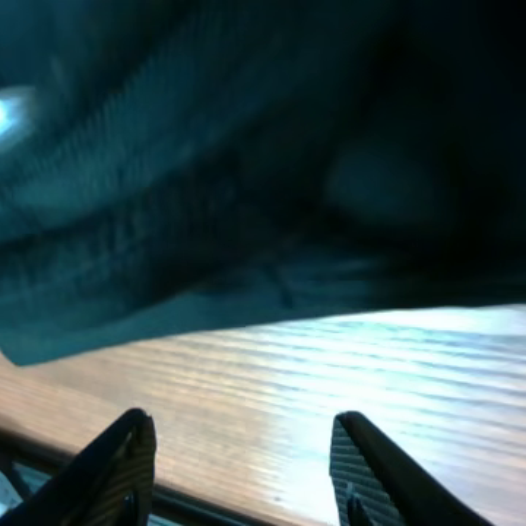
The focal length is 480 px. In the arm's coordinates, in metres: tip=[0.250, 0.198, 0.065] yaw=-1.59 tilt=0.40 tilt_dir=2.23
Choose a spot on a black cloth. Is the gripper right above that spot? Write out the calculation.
Black cloth: at (295, 159)
Spot straight below the gripper: (316, 233)
Error right in the picture ≈ -0.008 m
Error up in the picture ≈ 0.023 m
Picture right, in the arm's axes = (cos(yaw), sin(yaw)) = (cos(-1.59), sin(-1.59)) = (-0.019, -1.000)
Picture up, in the arm's axes = (-sin(yaw), cos(yaw)) = (1.000, -0.019)
Move = error right * picture right + error up * picture up = -0.008 * (-0.019, -1.000) + 0.023 * (1.000, -0.019) = (0.023, 0.008) m
New position = tip + move = (0.250, 0.198) + (0.023, 0.008) = (0.273, 0.206) m
Length of the move = sqrt(0.023^2 + 0.008^2) = 0.024 m
Lined up (within 0.02 m)? 0.024 >= 0.02, so no
